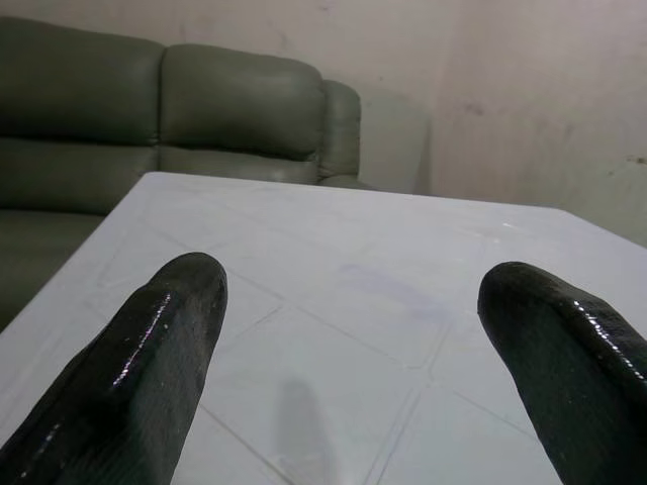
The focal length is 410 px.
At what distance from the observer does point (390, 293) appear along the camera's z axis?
369mm

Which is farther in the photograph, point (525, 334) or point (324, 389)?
point (324, 389)

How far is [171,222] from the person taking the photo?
451 mm

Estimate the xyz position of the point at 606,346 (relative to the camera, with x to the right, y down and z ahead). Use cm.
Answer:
(4.4, 1.7, 6.5)

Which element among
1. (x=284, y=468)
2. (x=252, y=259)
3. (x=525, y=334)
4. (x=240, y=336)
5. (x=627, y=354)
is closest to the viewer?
(x=627, y=354)

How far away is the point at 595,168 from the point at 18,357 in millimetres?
1062

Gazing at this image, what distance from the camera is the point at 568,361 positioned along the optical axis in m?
0.07

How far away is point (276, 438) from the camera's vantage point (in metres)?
0.20

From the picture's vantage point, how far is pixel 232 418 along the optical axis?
0.21 m

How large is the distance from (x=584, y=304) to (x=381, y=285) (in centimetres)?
31.1

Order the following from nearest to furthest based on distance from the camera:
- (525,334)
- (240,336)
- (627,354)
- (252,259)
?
(627,354), (525,334), (240,336), (252,259)

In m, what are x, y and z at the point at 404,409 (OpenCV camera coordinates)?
(0.043, 0.097, 0.235)

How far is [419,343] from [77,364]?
0.878 feet

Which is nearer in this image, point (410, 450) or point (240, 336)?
point (410, 450)

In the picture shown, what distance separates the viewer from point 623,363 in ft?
0.20

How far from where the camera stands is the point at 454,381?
10.48 inches

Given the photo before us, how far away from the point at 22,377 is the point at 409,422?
20.6 cm

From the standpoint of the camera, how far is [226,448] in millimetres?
192

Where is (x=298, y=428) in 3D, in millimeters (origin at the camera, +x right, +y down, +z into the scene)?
(-16, 97, 210)

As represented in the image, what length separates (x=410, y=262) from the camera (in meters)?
0.45

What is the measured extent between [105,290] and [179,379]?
266 mm

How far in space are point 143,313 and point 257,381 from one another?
18.2 cm
